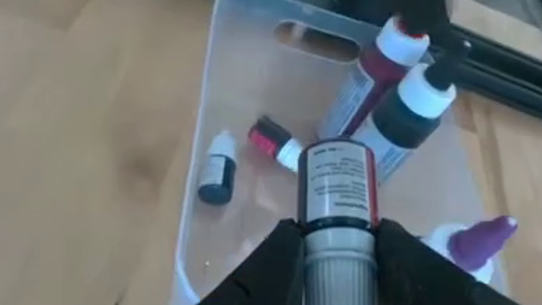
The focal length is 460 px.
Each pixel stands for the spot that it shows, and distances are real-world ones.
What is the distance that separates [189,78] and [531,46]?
1.407ft

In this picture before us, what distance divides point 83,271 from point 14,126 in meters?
0.10

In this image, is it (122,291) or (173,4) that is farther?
(173,4)

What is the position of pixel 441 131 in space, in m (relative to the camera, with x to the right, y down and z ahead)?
(0.144, -0.018, 0.377)

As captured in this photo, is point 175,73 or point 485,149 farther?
point 485,149

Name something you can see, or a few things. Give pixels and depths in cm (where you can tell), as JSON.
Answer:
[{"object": "red labelled bottle", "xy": [336, 190], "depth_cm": 9.4}, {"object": "clear tray", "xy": [196, 210]}]

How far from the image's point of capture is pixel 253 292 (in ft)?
0.23

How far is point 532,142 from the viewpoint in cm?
40.9

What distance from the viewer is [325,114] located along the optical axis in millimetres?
341

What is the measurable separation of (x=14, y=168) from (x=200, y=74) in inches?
5.39

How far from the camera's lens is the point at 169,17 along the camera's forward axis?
359 millimetres

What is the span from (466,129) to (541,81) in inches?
5.58

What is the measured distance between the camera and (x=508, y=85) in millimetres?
423

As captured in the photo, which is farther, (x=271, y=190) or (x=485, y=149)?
(x=485, y=149)

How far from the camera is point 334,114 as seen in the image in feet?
0.99

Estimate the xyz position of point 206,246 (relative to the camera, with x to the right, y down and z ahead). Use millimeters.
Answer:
(-35, 51, 247)

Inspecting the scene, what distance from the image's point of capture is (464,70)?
416 millimetres

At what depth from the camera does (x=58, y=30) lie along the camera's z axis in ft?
1.03
